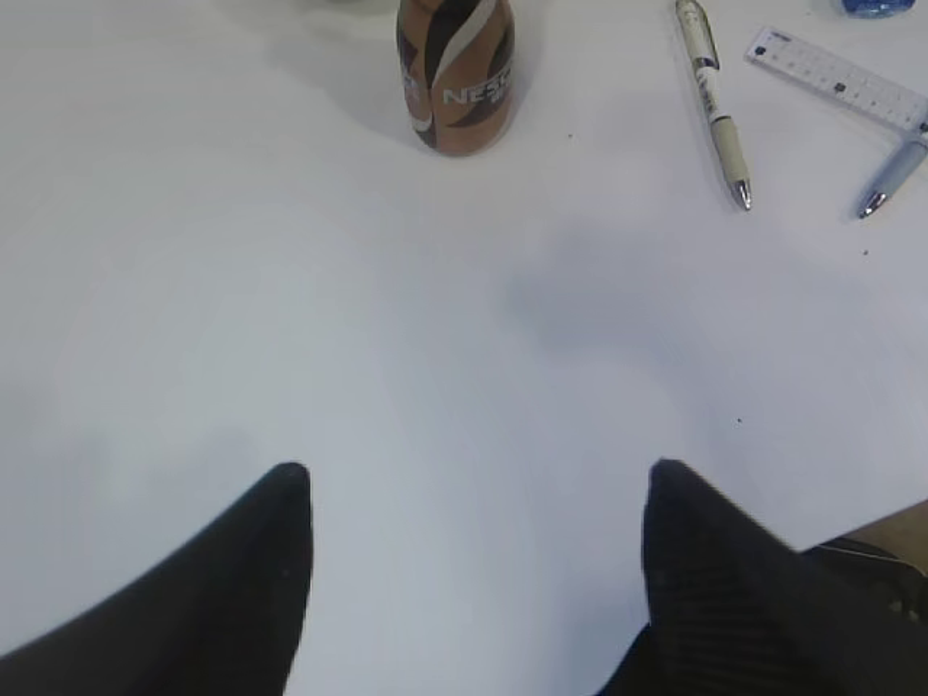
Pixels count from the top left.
> left or right of the gripper, the white pen near [698, 32]?
The white pen near [698, 32]? right.
> Give the end-effector-frame move to the brown Nescafe coffee bottle near [456, 42], all three parts.
8 mm to the left, 75 mm up and 231 mm forward in the hand's frame.
> Depth to the white pen near [698, 32], please.
I'd estimate 420 mm.
